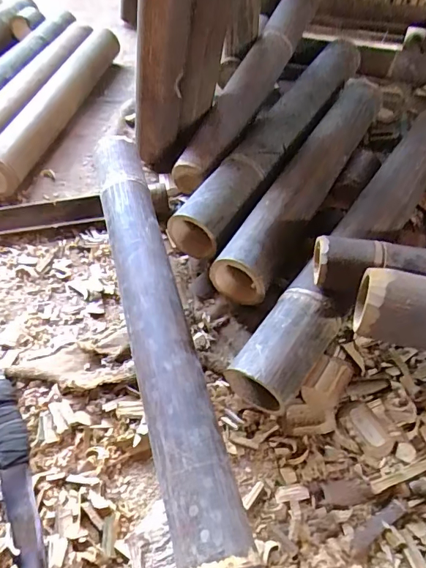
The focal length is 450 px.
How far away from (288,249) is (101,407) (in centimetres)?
31.0

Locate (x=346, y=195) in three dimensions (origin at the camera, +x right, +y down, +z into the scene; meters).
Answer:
(0.209, -0.139, 0.708)

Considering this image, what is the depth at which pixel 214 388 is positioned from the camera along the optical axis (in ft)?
1.81

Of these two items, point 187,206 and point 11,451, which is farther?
point 187,206

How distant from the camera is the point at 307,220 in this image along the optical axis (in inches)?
25.24

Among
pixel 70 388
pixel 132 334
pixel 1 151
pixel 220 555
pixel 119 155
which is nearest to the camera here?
pixel 220 555

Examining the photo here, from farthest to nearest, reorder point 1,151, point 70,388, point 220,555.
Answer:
point 1,151 → point 70,388 → point 220,555

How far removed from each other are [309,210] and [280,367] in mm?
261

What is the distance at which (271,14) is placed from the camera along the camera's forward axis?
949 mm

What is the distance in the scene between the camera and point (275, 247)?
1.902 ft

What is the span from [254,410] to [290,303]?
0.430 ft

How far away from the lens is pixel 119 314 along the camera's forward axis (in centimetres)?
61.6

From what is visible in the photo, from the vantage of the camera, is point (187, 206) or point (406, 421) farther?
point (187, 206)

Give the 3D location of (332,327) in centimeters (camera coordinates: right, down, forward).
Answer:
(13.6, 5.0, 51.6)

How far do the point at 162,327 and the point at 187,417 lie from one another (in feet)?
0.33

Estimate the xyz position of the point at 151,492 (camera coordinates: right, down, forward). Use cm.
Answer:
(-6.6, 22.3, 48.6)

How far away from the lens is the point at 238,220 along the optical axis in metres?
0.63

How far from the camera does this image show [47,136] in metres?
0.84

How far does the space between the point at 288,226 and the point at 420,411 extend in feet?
0.90

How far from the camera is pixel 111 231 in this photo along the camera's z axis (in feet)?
1.85

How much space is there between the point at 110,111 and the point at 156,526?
76.9cm

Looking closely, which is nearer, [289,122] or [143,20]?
[143,20]

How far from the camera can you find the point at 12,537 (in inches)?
17.63
